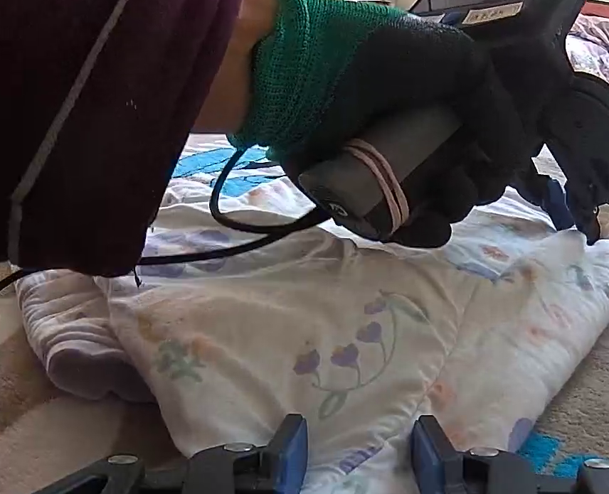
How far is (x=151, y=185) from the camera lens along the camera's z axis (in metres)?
0.15

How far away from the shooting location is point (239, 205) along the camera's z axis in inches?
13.26

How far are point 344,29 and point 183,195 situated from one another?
25.9cm

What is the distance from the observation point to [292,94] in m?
0.17

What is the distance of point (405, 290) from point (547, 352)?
60 mm

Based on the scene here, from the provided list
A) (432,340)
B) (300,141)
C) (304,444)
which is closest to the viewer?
(304,444)

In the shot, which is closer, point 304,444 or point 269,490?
point 269,490

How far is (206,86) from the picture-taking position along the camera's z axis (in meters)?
0.15

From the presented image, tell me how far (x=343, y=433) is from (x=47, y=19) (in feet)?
0.44

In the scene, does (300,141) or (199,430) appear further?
(300,141)

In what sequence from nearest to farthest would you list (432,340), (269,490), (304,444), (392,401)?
(269,490) < (304,444) < (392,401) < (432,340)

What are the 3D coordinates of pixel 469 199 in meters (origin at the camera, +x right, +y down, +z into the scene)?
(0.072, -0.022, 0.227)

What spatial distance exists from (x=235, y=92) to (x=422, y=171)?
0.08 metres

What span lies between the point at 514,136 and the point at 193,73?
147 millimetres

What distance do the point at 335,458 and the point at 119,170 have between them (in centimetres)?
9.8

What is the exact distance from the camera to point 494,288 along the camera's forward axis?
7.96 inches

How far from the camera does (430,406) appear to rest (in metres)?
0.14

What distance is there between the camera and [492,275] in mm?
218

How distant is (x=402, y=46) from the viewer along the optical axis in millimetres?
184

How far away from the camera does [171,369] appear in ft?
0.46

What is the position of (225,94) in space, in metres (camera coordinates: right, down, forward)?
(-0.027, -0.051, 0.170)

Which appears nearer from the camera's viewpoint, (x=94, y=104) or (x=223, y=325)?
(x=94, y=104)

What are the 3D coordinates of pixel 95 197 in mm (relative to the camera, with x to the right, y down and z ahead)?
(-60, -15, 143)
